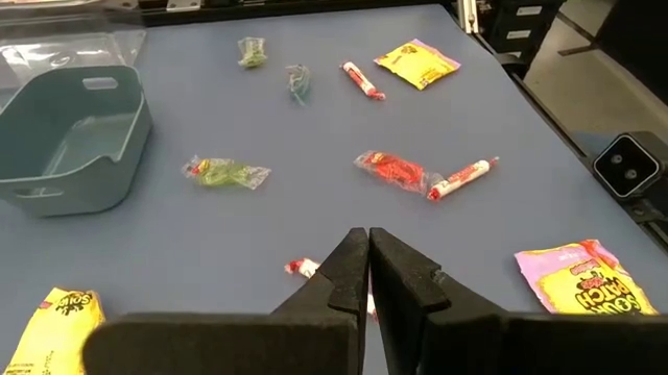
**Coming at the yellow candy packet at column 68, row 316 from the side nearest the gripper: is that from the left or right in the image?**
right

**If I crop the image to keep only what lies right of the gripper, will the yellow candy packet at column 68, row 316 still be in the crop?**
no

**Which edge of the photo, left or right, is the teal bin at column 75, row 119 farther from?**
right

